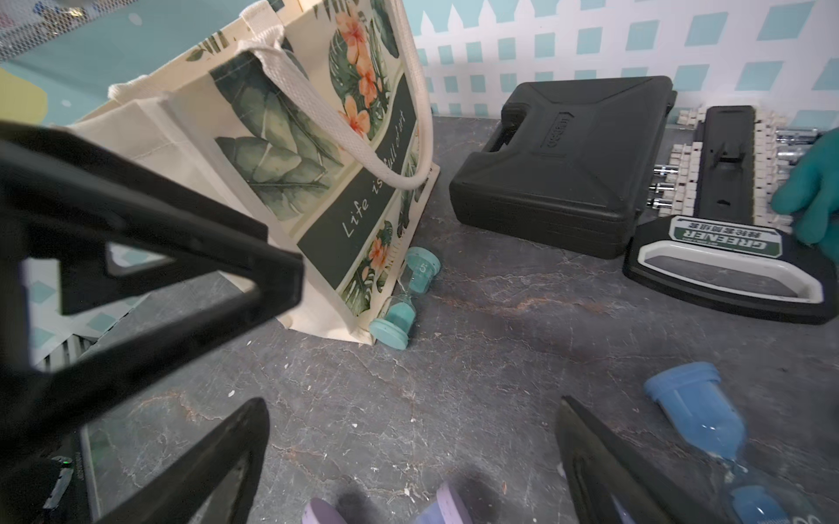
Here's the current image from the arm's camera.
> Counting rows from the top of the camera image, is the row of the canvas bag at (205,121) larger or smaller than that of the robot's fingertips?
Smaller
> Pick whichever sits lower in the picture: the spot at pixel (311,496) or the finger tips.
The spot at pixel (311,496)
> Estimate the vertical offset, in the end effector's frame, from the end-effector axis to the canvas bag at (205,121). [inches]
Up: 3.0 in
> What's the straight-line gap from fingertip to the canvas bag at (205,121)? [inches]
Roughly 7.5 in
